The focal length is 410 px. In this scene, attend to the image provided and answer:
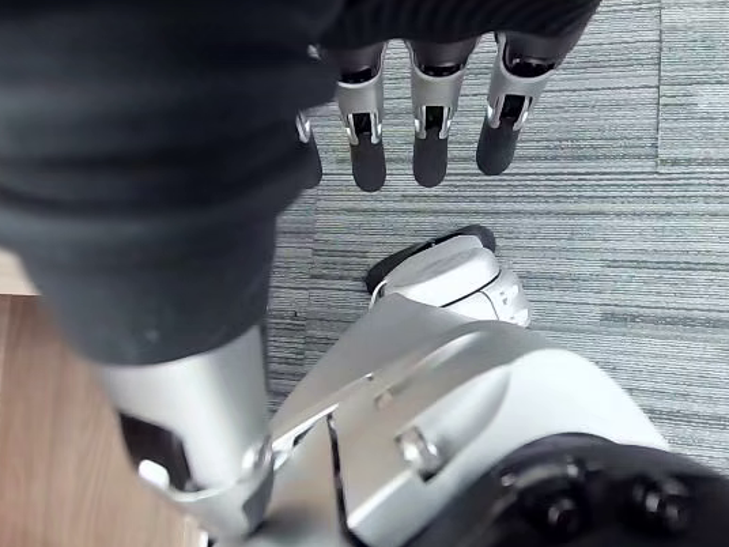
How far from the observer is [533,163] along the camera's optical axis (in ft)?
1.856

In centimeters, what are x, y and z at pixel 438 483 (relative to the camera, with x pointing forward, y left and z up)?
(7.9, -1.4, -4.1)

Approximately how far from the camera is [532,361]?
0.296 ft

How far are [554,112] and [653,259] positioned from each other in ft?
0.780

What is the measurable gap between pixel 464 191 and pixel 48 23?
1.914ft

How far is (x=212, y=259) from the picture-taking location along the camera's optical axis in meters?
0.054

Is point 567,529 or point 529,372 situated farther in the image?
point 529,372

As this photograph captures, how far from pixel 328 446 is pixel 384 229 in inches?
20.47

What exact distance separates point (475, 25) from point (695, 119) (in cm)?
63.8

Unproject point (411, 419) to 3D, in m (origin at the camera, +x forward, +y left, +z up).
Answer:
(0.089, -0.010, -0.032)

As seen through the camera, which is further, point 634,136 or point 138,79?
point 634,136

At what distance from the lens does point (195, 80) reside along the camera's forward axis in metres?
0.037

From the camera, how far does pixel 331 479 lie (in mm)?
93

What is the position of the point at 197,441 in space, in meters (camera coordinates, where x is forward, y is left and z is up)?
(0.067, 0.026, -0.027)

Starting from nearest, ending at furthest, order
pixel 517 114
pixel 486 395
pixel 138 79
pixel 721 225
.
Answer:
pixel 138 79, pixel 486 395, pixel 517 114, pixel 721 225

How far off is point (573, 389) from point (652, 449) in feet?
0.074

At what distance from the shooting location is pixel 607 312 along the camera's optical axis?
525 mm

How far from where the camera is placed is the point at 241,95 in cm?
3.7

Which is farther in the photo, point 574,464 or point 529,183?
point 529,183

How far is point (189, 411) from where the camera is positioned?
0.064 metres

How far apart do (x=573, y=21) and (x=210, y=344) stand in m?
0.076

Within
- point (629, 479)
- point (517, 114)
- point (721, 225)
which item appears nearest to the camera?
point (629, 479)

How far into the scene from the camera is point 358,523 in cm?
7.8
